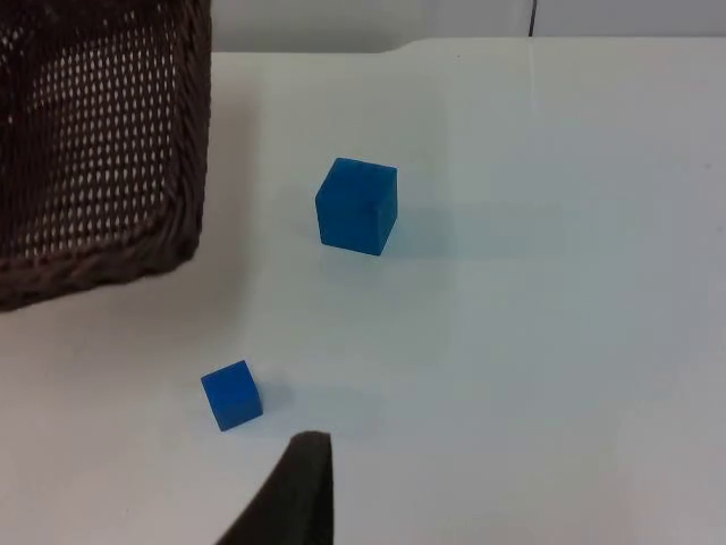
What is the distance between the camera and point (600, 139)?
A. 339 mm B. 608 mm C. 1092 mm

B. 608 mm

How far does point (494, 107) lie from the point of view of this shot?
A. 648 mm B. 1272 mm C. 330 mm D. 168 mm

A. 648 mm

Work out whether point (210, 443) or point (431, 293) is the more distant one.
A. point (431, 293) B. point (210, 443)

A. point (431, 293)

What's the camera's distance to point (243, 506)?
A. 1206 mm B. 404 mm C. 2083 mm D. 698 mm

B. 404 mm

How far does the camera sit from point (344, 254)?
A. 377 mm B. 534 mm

B. 534 mm

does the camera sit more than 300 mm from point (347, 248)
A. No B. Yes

B. Yes

